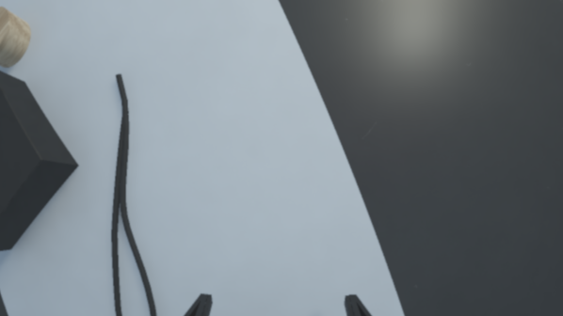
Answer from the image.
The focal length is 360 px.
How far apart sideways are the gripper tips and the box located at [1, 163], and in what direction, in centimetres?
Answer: 16.7 cm to the left
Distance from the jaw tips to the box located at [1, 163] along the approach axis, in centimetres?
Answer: About 3.1 cm
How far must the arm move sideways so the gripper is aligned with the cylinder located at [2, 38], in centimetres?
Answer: 19.9 cm to the left
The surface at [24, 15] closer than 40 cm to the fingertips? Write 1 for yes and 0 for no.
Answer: 1
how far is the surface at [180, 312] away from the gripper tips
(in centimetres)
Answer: About 7.3 cm
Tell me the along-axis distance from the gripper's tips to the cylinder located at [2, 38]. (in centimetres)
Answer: About 7.8 cm
